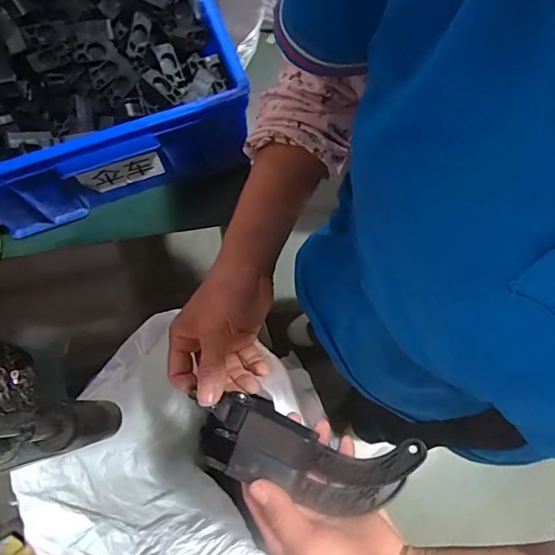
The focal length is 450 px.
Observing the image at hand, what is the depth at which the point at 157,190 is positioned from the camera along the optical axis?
59.6 centimetres

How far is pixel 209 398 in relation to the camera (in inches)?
13.74

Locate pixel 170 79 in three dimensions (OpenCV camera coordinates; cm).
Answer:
(-11.5, -21.3, 48.9)

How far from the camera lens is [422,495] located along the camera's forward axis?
3.491 ft

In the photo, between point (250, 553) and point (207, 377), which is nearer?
point (207, 377)

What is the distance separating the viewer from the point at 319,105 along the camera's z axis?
365mm

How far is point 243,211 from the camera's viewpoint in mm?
369

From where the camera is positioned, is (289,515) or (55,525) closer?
(289,515)

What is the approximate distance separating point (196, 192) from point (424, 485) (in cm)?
88.6

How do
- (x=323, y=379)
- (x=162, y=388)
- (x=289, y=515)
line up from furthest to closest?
(x=323, y=379)
(x=162, y=388)
(x=289, y=515)

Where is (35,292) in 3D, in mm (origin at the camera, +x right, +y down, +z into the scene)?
(-648, 41, 1214)

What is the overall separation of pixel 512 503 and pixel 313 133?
1026mm

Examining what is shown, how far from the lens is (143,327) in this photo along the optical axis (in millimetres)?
526

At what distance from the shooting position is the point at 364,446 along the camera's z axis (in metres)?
1.20

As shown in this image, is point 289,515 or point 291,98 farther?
point 291,98

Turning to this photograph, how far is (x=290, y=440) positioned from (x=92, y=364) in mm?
1083

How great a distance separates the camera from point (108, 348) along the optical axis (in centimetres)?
130.5

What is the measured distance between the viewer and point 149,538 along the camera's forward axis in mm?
554

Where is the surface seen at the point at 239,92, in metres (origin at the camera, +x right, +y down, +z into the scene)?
(-0.040, -0.195, 0.479)

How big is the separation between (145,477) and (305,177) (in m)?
0.61

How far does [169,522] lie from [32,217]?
17.10 inches

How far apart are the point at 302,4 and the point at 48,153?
292 mm

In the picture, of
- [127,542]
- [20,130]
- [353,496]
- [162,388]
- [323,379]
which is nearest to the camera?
[353,496]
